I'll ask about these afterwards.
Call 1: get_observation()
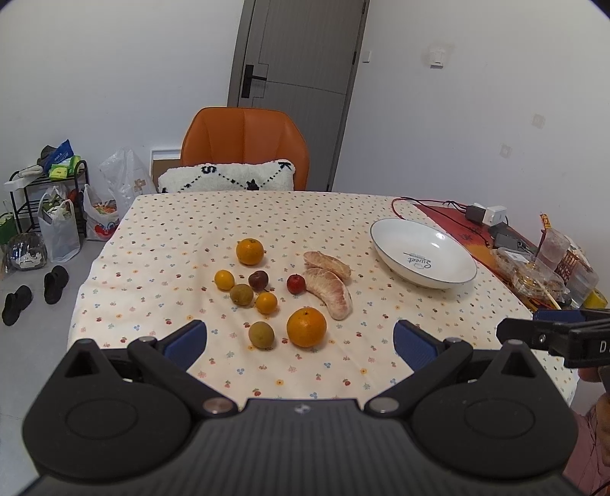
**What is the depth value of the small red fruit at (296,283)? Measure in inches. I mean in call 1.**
The image puts the small red fruit at (296,283) at a depth of 14.2 inches.

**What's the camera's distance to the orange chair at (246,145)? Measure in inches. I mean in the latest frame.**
Relative to the camera, the orange chair at (246,145) sits at a depth of 39.6 inches.

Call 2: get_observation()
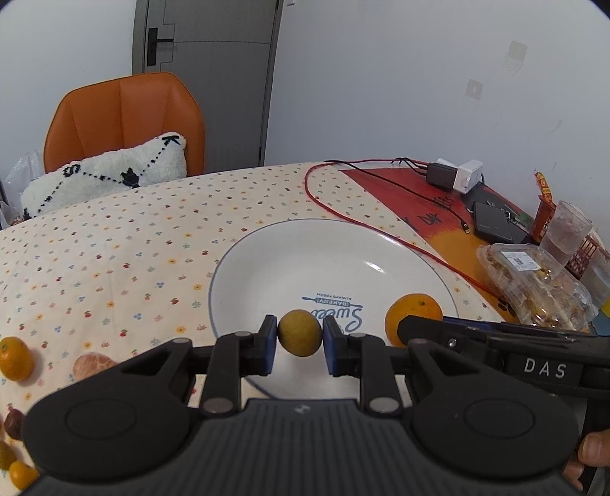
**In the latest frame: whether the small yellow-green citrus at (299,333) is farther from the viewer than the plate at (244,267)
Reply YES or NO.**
NO

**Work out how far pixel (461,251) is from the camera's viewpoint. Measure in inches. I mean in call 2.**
The estimated depth of pixel (461,251) from the camera is 14.5 inches.

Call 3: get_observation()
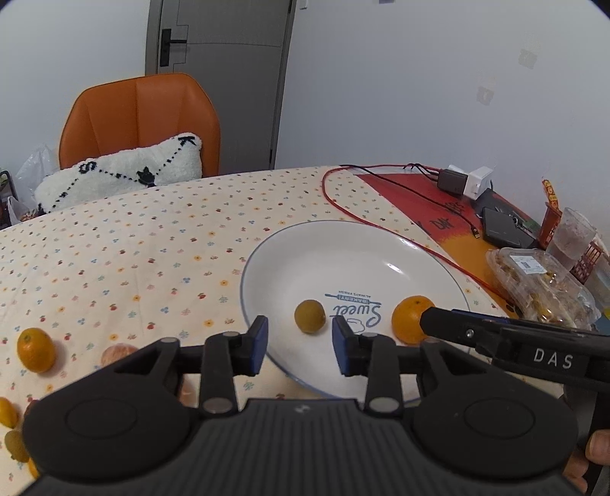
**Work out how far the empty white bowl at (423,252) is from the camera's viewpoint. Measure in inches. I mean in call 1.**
The distance between the lens and the empty white bowl at (423,252) is 20.2 inches.

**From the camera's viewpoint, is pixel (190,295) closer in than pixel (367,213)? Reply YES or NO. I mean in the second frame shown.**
YES

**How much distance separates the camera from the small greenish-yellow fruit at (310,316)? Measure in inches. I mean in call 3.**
The depth of the small greenish-yellow fruit at (310,316) is 8.8 inches.

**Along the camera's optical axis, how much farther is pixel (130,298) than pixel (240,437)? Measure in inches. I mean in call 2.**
The front-to-back separation from pixel (240,437) back to pixel (130,298) is 7.1 inches.

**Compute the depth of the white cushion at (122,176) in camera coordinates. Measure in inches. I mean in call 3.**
The estimated depth of the white cushion at (122,176) from the camera is 23.1 inches.

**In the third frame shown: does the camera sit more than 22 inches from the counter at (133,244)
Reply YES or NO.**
NO

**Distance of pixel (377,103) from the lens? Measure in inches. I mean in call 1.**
Looking through the camera, pixel (377,103) is about 63.0 inches away.

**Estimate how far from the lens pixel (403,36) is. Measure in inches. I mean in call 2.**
The camera depth at pixel (403,36) is 29.4 inches.

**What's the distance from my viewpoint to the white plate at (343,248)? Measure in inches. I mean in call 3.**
The distance from the camera to the white plate at (343,248) comes out to 12.0 inches.

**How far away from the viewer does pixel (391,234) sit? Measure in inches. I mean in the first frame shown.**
Seen from the camera, pixel (391,234) lies at a depth of 20.6 inches.

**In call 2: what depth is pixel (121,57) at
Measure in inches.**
The distance from the camera to pixel (121,57) comes out to 40.9 inches.

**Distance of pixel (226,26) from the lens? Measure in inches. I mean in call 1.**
Seen from the camera, pixel (226,26) lies at a depth of 52.5 inches.

